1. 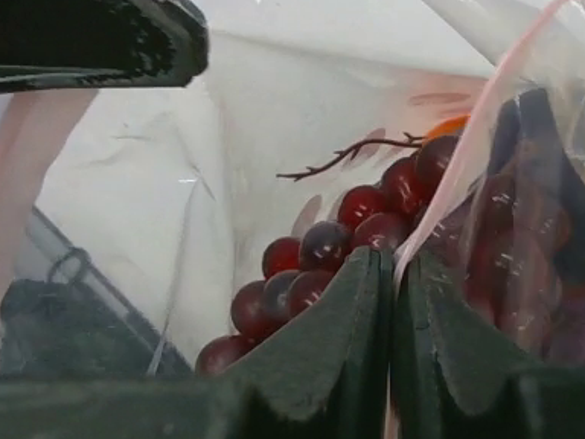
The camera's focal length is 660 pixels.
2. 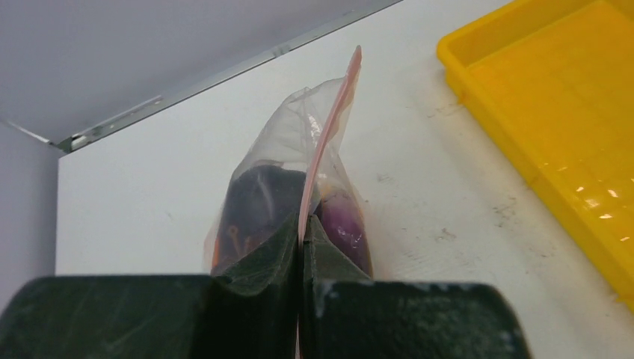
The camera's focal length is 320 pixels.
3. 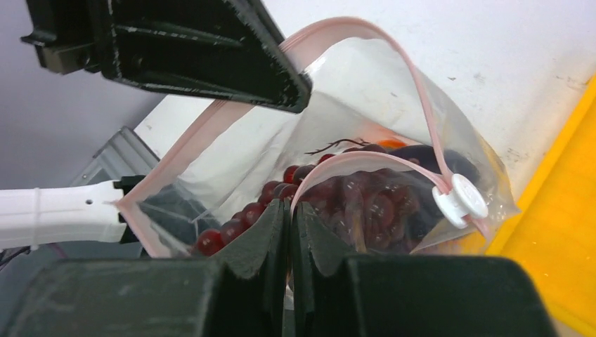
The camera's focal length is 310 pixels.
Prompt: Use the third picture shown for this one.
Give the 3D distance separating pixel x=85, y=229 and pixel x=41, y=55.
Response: I get 30 cm.

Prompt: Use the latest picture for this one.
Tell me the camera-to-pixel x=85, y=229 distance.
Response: Its depth is about 35 cm.

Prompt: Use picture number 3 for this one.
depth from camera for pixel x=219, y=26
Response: Somewhere near 12 cm.

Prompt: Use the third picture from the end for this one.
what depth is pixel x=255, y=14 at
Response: It's about 54 cm away.

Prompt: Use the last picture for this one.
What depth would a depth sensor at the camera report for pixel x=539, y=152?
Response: It's about 41 cm away.

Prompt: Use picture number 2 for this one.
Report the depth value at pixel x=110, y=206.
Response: I'd say 49 cm.

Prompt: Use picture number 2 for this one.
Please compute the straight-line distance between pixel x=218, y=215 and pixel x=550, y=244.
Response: It comes to 38 cm.

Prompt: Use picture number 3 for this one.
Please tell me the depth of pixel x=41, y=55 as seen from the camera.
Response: Maybe 11 cm.

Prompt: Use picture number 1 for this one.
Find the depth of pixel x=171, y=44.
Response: Pixel x=171, y=44 sits about 14 cm away.

